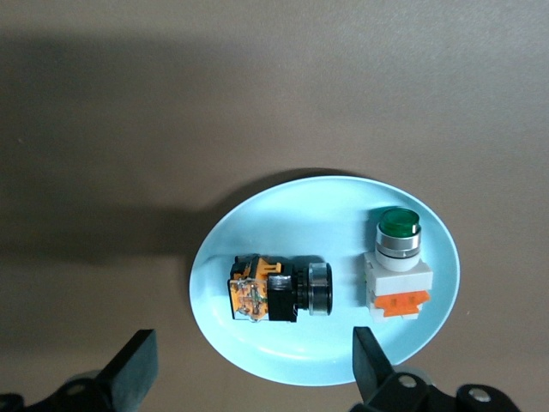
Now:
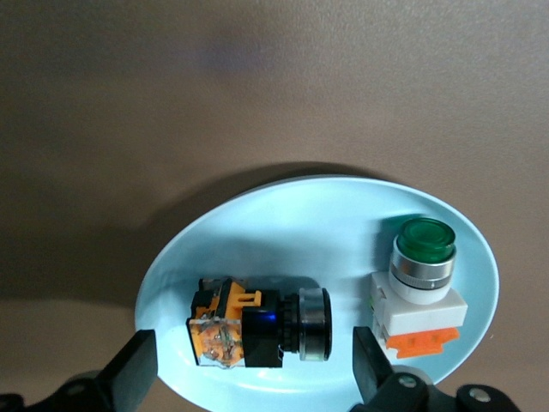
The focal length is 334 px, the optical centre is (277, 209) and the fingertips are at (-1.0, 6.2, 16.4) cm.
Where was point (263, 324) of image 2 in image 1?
[282, 286]
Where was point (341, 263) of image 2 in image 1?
[340, 245]
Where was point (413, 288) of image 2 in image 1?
[391, 258]
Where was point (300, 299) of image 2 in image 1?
[309, 270]
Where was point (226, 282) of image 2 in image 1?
[254, 258]
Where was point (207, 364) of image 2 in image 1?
[240, 318]
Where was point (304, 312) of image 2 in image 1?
[312, 278]
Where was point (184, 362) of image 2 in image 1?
[219, 323]
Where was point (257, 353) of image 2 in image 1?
[278, 309]
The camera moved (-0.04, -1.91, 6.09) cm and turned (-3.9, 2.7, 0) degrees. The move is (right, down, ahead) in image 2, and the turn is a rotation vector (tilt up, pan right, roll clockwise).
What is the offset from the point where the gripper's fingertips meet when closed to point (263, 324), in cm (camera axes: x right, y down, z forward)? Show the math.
Match in image 1: (282, 286)
Lens distortion: small
With the camera's turn undone = (282, 286) rotated by (3.9, -2.7, 0) degrees = (266, 262)
Shift in y = 262 − 324 = -62 px
Pixels from centre = 262 − 209 = 53 px
Depth = (focal length × move down − pixels from centre × move ahead) / shift = (334 × (-1.91) − 53 × 6.09) / (-62) = (-637.94 − 322.77) / (-62) = -960.71 / (-62) = 15.5 cm
Right of the camera = (x − centre x) × depth / focal length = (263 − 277) × 15.5 / 334 = -0.6 cm
Down from the camera = (y − centre y) × depth / focal length = (324 − 209) × 15.5 / 334 = 5.3 cm
Offset = (right, down, depth) − fingertips = (-0.6, 5.3, 15.5) − (-1.0, 6.2, 16.4) = (0.4, -0.9, -0.9) cm
Between the fingers? yes
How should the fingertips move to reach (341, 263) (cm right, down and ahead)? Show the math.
Match in image 1: (340, 245)
Lens distortion: small
With the camera's turn undone = (340, 245) rotated by (3.9, -2.7, 0) degrees = (324, 222)
Shift in y = 222 − 263 = -41 px
Pixels from centre = 222 − 209 = 13 px
Depth = (focal length × move down − pixels from centre × move ahead) / shift = (334 × (-1.91) − 13 × 6.09) / (-41) = (-637.94 − 79.17) / (-41) = -717.11 / (-41) = 17.5 cm
Right of the camera = (x − centre x) × depth / focal length = (341 − 277) × 17.5 / 334 = 3.4 cm
Down from the camera = (y − centre y) × depth / focal length = (263 − 209) × 17.5 / 334 = 2.8 cm
Offset = (right, down, depth) − fingertips = (3.4, 2.8, 17.5) − (-1.0, 6.2, 16.4) = (4.4, -3.4, 1.1) cm
Between the fingers? no
